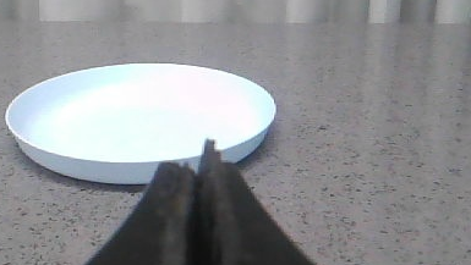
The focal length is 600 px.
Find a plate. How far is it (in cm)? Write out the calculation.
Pixel: (102, 125)
Edges: (7, 123), (269, 123)
Apparent span = 269 − 7 = 262 px
Real span ≈ 17.2 cm
Distance = focal length × real span / apparent span = 600 × 17.2 / 262 = 39.4 cm
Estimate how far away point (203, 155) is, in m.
0.133
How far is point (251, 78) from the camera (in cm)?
54.1
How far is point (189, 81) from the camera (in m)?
0.491
